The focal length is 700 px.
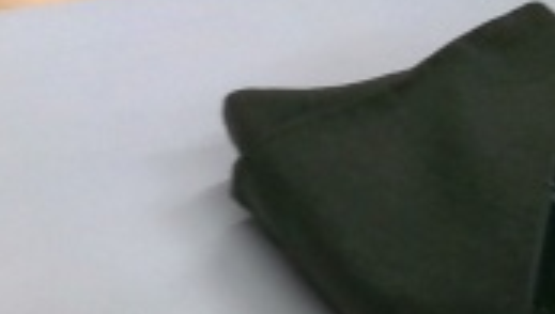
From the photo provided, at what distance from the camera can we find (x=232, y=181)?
286mm

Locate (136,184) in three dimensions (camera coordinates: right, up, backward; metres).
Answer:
(-0.063, -0.012, -0.303)

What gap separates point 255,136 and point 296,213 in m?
0.037

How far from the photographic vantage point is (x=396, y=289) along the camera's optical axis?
0.226 meters

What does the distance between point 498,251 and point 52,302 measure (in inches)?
5.92

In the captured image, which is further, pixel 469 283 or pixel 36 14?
pixel 36 14

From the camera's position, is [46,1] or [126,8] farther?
[46,1]

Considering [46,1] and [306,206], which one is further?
[46,1]

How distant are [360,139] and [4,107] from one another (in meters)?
0.180

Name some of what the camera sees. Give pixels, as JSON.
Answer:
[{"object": "garment", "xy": [511, 187]}]

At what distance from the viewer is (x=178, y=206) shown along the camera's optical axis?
0.295m

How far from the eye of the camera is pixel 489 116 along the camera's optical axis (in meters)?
0.282

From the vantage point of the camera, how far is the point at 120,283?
0.253 meters

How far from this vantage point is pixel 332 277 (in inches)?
9.53

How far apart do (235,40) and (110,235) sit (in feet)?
0.639

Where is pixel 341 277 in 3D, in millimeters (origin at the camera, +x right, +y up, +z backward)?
(20, -40, -238)

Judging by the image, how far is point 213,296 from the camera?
0.257m

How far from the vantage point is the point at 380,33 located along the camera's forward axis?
47.0 centimetres
